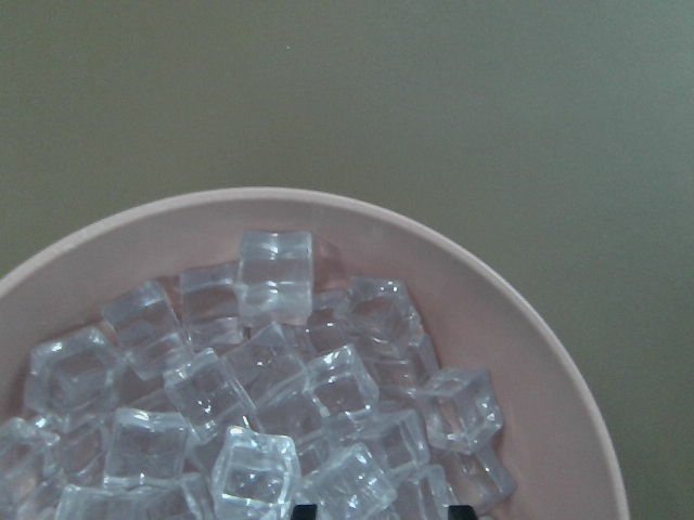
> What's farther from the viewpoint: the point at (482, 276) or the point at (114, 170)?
the point at (114, 170)
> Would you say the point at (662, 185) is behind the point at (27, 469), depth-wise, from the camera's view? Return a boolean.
true
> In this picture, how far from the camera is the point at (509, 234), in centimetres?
25.0 cm
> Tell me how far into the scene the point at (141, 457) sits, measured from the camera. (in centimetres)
16.3 cm
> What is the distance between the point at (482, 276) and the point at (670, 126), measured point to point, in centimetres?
20.4 cm
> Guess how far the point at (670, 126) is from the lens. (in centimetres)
27.2 cm
